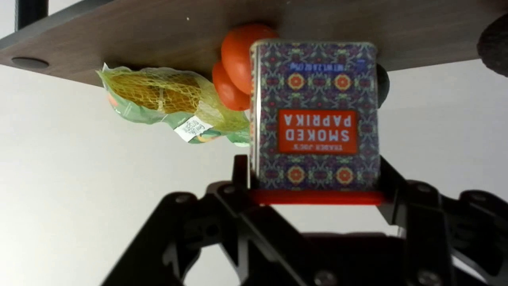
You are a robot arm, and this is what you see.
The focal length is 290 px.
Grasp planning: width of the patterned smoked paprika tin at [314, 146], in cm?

6.1

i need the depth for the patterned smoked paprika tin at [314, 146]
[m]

0.136

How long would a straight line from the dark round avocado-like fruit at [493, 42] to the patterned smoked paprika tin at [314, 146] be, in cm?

19.9

